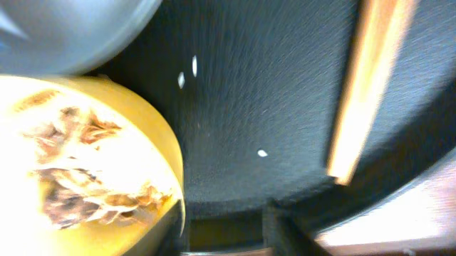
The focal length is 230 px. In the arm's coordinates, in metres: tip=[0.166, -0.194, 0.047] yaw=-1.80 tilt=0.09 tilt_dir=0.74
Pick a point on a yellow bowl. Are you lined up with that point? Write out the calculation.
Yellow bowl: pixel (94, 239)
Where the gripper would land: (233, 145)
Offset right in the image ≈ -0.082 m
Offset up in the image ≈ -0.050 m
Image right, in the arm's axes = (cos(yaw), sin(yaw)) = (cos(-1.80), sin(-1.80)) = (-0.227, -0.974)
Image up, in the arm's axes = (-sin(yaw), cos(yaw)) = (0.974, -0.227)
Move = offset right × image right + offset up × image up = -0.082 × (-0.227, -0.974) + (-0.050) × (0.974, -0.227) = (-0.030, 0.091) m
New position = tip + move = (0.166, -0.194) + (-0.030, 0.091) = (0.136, -0.103) m
Distance to move = √((-0.030)² + 0.091²) = 0.096 m
Lined up (within 0.02 m)? 0.096 ≥ 0.02, so no
